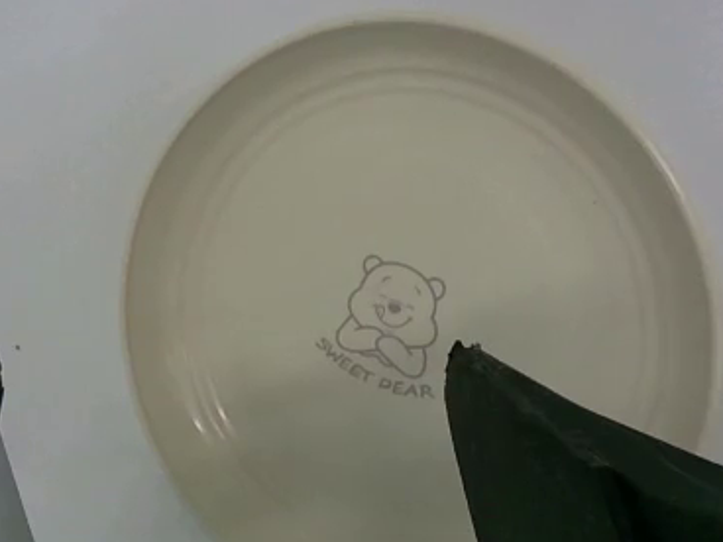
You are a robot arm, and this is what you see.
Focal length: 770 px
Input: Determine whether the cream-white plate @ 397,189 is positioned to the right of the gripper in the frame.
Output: yep
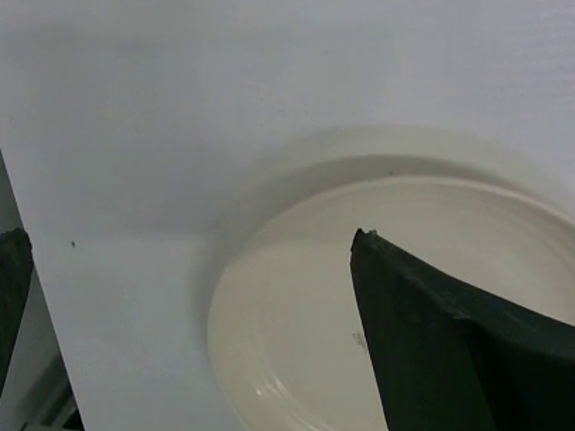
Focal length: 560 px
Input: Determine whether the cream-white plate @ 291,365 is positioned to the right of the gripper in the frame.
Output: yep
